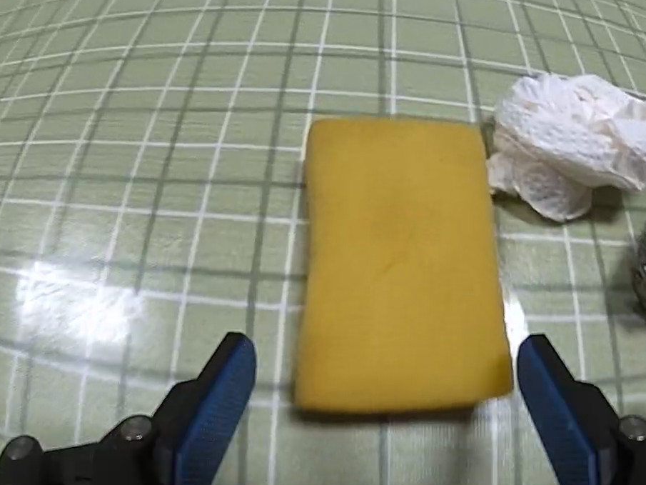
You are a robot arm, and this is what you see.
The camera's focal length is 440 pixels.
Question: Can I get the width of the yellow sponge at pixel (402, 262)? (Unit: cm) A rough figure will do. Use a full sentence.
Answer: Side to side, the width of the yellow sponge at pixel (402, 262) is about 6 cm.

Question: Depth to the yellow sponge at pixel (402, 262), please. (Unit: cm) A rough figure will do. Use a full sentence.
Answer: The depth of the yellow sponge at pixel (402, 262) is 13 cm.

